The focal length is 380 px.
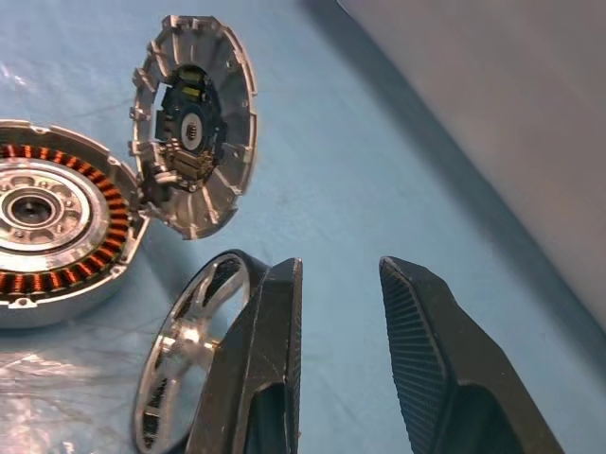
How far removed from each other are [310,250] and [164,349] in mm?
135

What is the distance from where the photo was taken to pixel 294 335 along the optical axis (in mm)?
70

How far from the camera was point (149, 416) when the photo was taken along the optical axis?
165 millimetres

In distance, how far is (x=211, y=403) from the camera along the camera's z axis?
0.193ft

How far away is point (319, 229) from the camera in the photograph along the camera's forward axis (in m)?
0.302

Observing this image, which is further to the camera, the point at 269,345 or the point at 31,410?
the point at 31,410

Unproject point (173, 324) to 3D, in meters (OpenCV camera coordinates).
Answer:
(-0.061, 0.047, 0.183)

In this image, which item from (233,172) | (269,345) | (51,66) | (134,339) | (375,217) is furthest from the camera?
(375,217)

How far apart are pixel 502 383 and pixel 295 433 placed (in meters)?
0.036

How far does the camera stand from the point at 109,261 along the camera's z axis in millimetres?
171

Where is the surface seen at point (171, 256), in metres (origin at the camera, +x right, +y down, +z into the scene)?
(-0.073, 0.016, 0.216)

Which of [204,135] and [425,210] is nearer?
[204,135]

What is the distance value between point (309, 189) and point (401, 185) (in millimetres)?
132

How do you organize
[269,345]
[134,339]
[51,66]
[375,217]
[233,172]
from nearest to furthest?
[269,345] < [233,172] < [134,339] < [51,66] < [375,217]

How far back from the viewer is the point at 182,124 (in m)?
0.172

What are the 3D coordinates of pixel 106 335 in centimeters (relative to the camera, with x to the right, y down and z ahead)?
(-9.1, 5.1, 17.6)

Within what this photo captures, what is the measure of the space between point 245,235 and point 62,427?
0.145m

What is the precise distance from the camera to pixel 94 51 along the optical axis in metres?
0.279

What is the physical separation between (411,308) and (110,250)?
149 millimetres

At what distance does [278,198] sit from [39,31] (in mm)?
209

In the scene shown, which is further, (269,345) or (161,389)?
(161,389)

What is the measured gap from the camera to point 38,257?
15.9cm

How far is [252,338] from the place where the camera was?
69 millimetres
